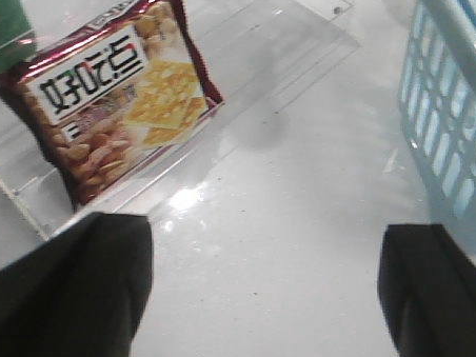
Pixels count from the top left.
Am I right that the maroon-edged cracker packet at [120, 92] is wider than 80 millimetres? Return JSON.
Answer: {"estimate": true}
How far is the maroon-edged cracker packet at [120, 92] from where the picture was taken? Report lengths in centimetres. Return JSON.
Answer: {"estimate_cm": 37.3}
